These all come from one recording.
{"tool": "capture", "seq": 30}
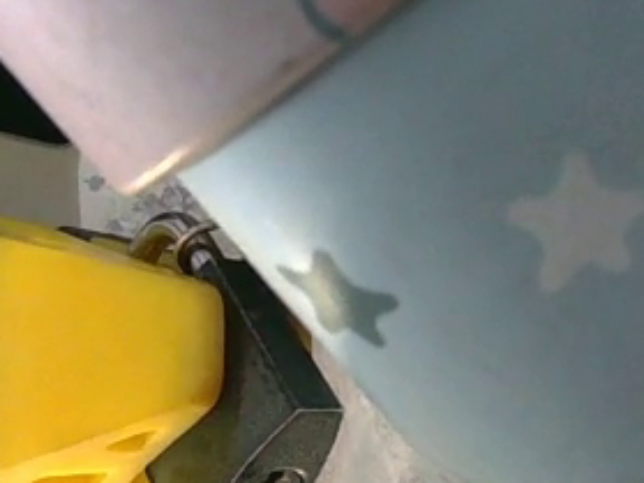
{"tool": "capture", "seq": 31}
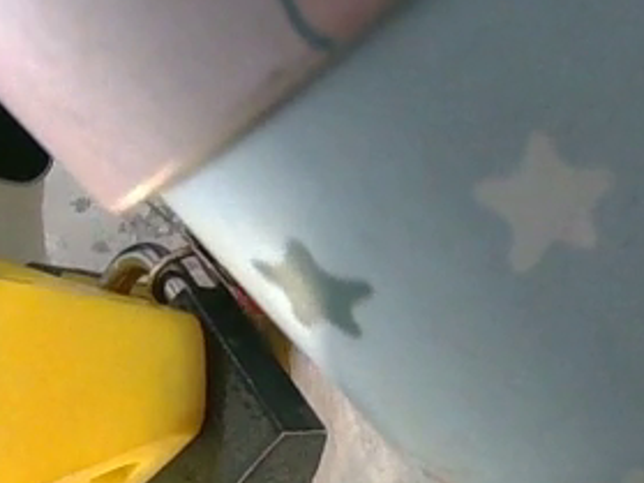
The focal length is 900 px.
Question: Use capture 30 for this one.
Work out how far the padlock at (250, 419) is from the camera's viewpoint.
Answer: 4.1 inches

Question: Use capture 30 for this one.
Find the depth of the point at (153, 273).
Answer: 4.4 inches

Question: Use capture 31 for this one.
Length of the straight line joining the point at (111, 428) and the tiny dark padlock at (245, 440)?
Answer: 0.7 inches

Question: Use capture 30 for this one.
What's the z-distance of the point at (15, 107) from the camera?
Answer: 7.2 inches

